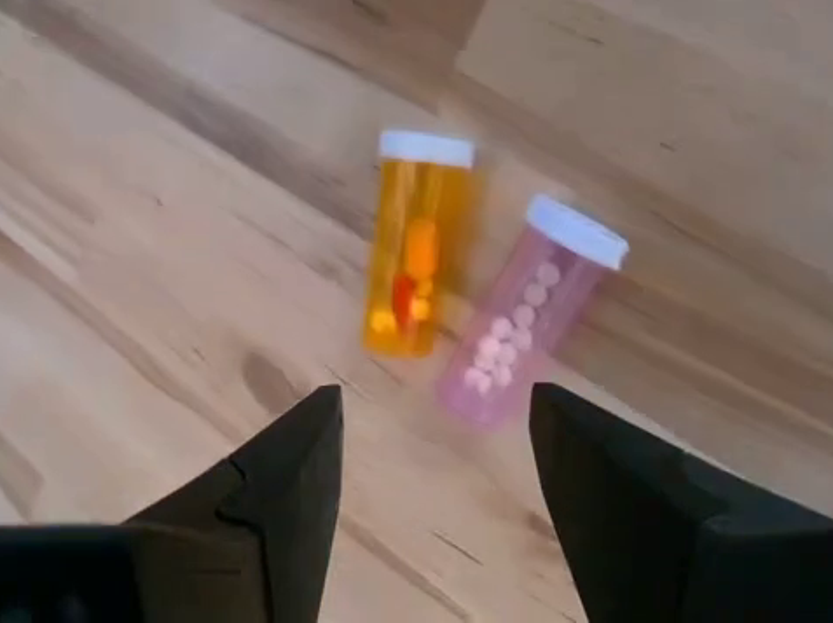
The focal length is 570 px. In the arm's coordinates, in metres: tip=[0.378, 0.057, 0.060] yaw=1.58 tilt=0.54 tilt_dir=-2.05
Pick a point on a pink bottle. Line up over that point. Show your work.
Pink bottle: at (528, 309)
Where the gripper would land: (530, 350)
Gap right in the image ≈ -0.001 m
Gap up in the image ≈ 0.012 m
Image right, in the arm's axes = (cos(yaw), sin(yaw)) = (cos(1.58), sin(1.58)) = (-0.009, 1.000)
Image up, in the arm's axes = (-sin(yaw), cos(yaw)) = (-1.000, -0.009)
Move = gap right × image right + gap up × image up = -0.001 × (-0.009, 1.000) + 0.012 × (-1.000, -0.009) = (-0.012, -0.001) m
Goal = tip + move = (0.378, 0.057) + (-0.012, -0.001) = (0.366, 0.056) m
Distance to move = √((-0.012)² + (-0.001)²) = 0.012 m
Lined up before moving (within 0.02 m)? 0.012 < 0.02, so yes
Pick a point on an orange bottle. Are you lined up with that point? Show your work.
Orange bottle: at (418, 243)
Where the gripper would land: (530, 350)
Gap right in the image ≈ -0.032 m
Gap up in the image ≈ 0.031 m
Image right, in the arm's axes = (cos(yaw), sin(yaw)) = (cos(1.58), sin(1.58)) = (-0.009, 1.000)
Image up, in the arm's axes = (-sin(yaw), cos(yaw)) = (-1.000, -0.009)
Move = gap right × image right + gap up × image up = -0.032 × (-0.009, 1.000) + 0.031 × (-1.000, -0.009) = (-0.031, -0.032) m
Goal = tip + move = (0.378, 0.057) + (-0.031, -0.032) = (0.347, 0.025) m
Distance to move = √((-0.031)² + (-0.032)²) = 0.045 m
Lined up (within 0.02 m)? 0.045 ≥ 0.02, so no
